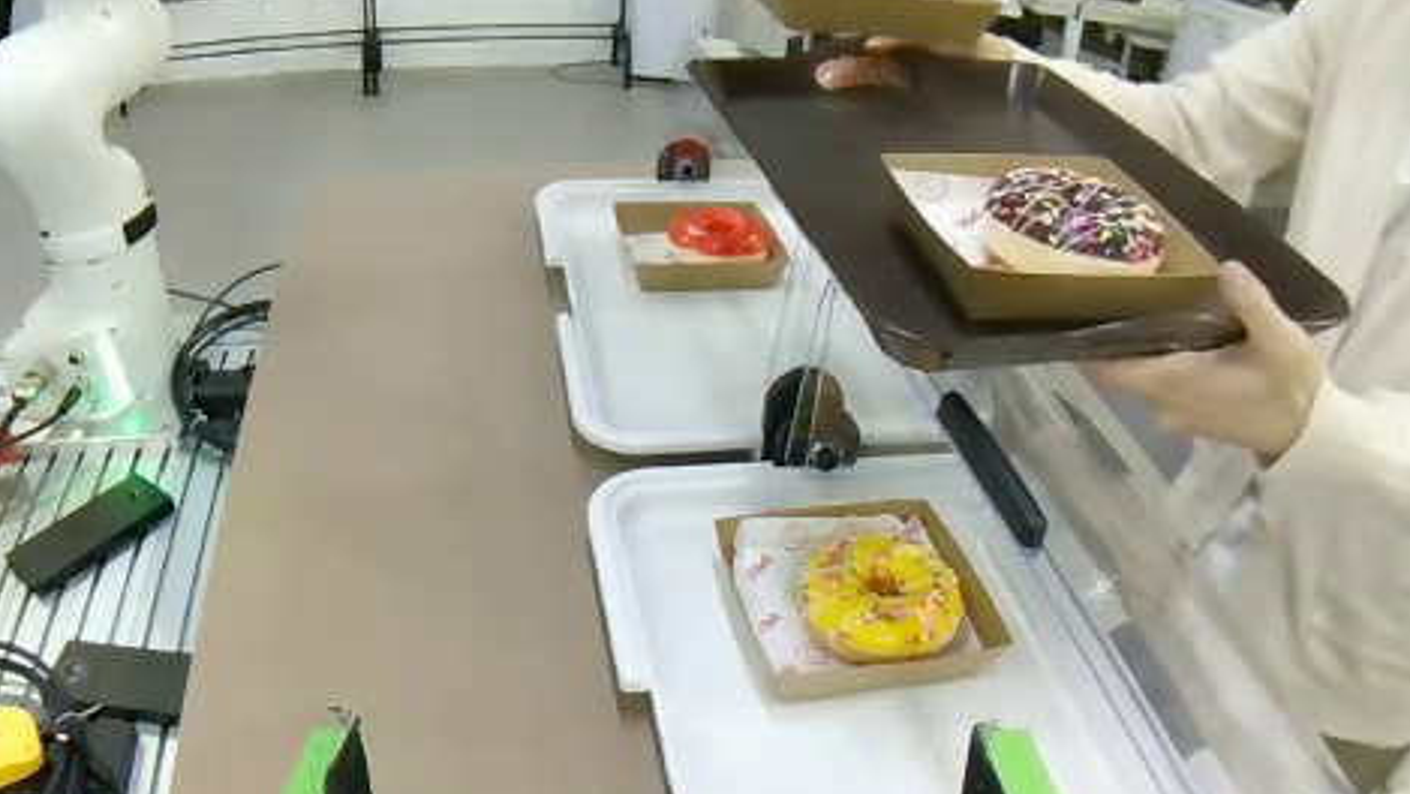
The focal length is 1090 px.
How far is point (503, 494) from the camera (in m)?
0.721
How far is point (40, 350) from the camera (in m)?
0.947
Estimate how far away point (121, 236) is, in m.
0.928
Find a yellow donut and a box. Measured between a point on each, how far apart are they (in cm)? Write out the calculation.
Yellow donut: pixel (879, 597), depth ≈ 60.5 cm
Box: pixel (840, 678), depth ≈ 57.5 cm
Difference in the image plane ≈ 4.9 cm
Depth difference = 60.5 - 57.5 = 3.0 cm
Total distance = sqrt(difference in the image plane^2 + depth difference^2) = sqrt(4.9^2 + 3.0^2) = 5.7 cm
